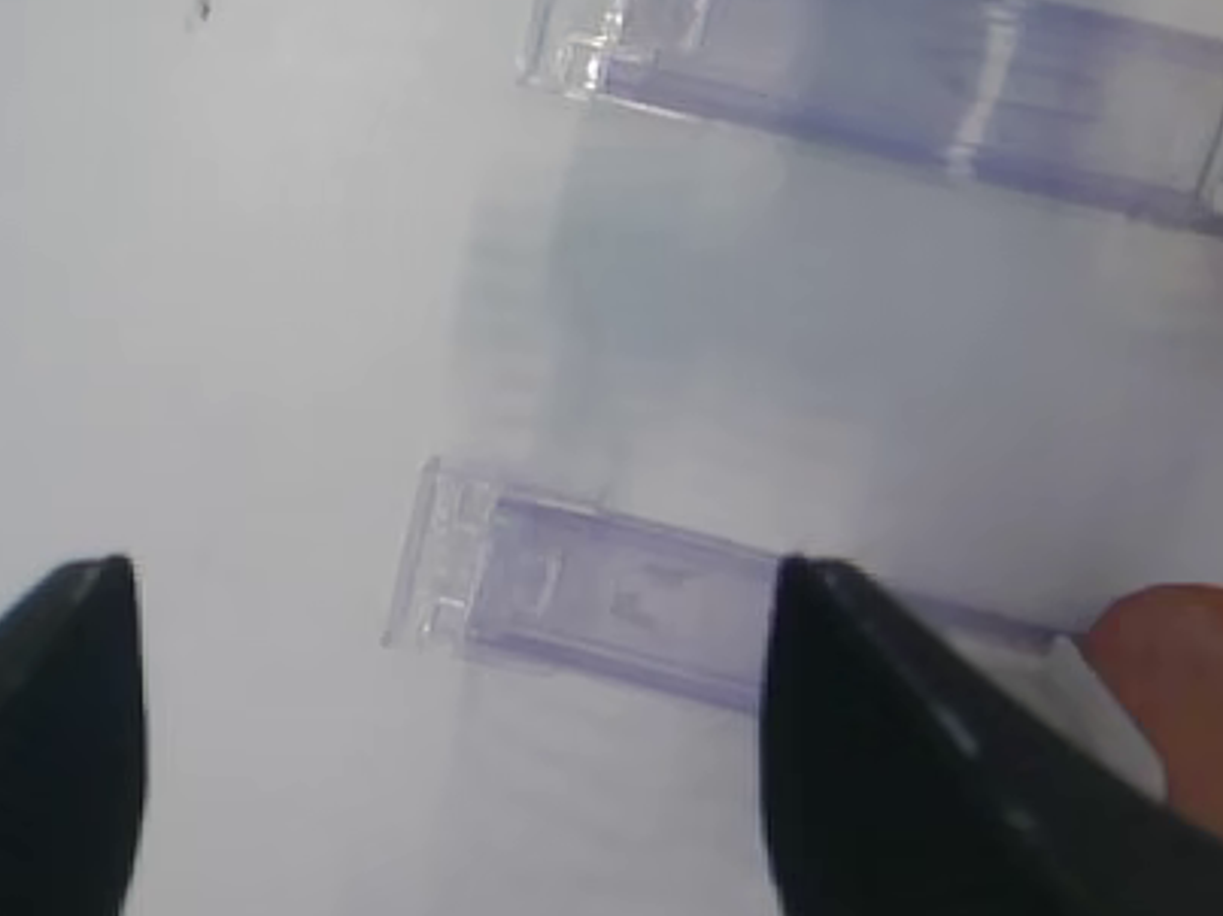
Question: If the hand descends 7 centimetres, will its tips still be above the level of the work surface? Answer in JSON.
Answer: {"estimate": true}

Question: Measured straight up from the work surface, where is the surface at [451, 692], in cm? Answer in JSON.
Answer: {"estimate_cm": 0.0}

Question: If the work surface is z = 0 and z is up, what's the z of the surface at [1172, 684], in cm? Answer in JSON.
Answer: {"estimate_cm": 4.8}

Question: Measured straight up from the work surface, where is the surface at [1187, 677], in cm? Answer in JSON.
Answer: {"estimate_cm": 5.0}

